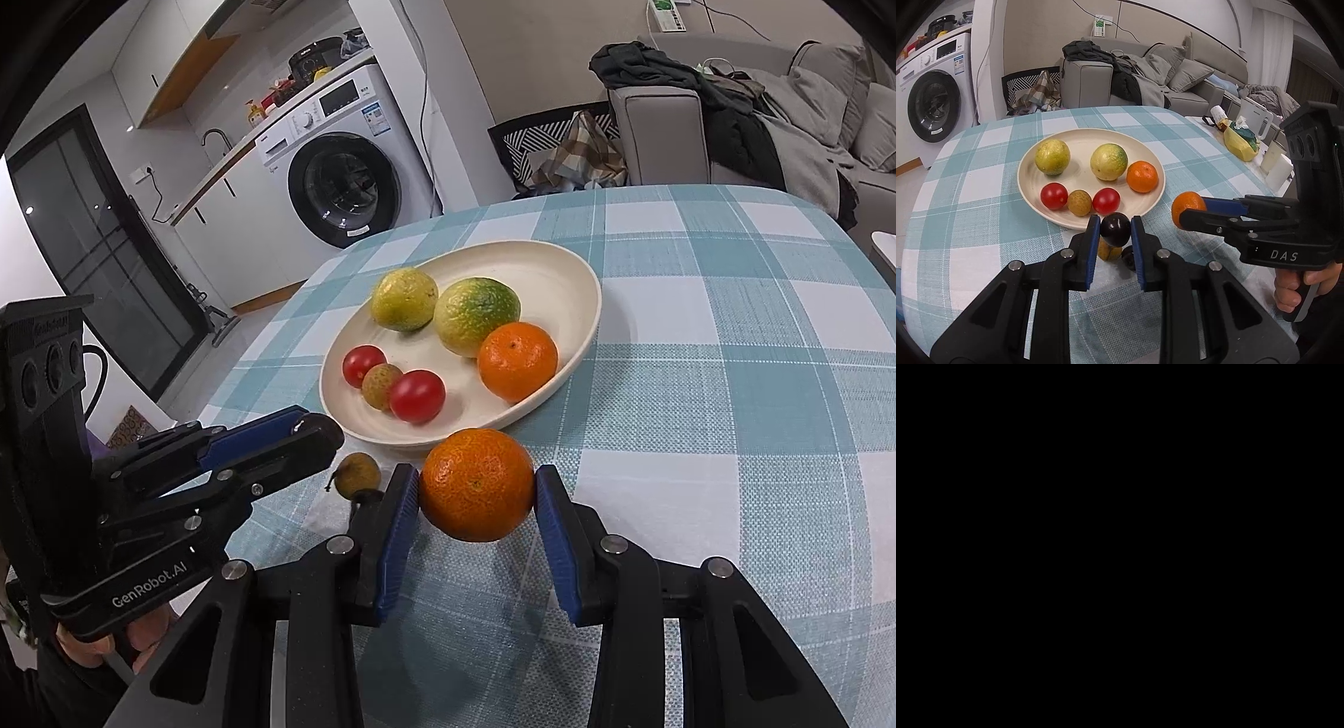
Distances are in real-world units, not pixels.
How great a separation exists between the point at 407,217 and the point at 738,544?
1.281 meters

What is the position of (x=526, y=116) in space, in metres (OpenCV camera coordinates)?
(0.297, -1.034, 1.229)

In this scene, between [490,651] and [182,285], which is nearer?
[490,651]

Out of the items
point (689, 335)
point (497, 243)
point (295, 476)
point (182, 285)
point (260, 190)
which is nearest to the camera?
point (295, 476)

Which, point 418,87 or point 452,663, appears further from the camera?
point 418,87

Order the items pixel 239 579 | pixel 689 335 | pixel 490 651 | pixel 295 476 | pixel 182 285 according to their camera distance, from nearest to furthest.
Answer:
pixel 239 579 < pixel 490 651 < pixel 295 476 < pixel 689 335 < pixel 182 285

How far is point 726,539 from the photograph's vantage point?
0.331 ft

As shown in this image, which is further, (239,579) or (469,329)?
(469,329)

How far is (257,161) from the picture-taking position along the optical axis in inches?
48.75

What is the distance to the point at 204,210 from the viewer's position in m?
1.551

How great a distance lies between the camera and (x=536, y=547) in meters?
0.136

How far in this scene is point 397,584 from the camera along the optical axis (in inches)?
3.05

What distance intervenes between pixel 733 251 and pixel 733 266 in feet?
0.078

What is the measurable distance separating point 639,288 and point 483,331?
12.1 centimetres

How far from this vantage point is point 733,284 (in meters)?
0.191

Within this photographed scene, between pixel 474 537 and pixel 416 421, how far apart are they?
0.328 feet

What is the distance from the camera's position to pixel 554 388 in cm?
16.5

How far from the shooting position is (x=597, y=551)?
7.2 centimetres

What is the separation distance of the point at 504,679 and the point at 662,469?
4.40 inches

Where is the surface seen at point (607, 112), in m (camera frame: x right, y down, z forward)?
(0.608, -1.026, 1.099)

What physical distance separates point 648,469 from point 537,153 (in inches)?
61.22

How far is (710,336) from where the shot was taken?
173mm

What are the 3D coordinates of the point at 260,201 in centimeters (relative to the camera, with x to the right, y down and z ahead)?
(-88.1, -76.1, 141.5)
